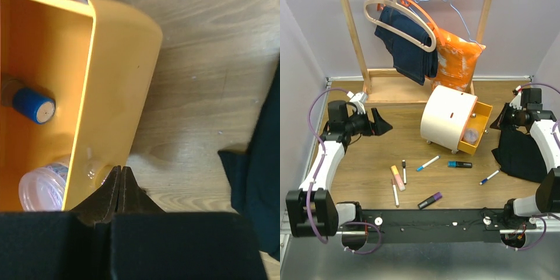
The camera depth at the blue-capped marker seen at 32,104 is 23.3 cm.
When point 137,65 and point 74,149 are compared by distance to the camera, the closer is point 74,149.
From the viewpoint of this photo, point 267,11 is 21.3 cm away.
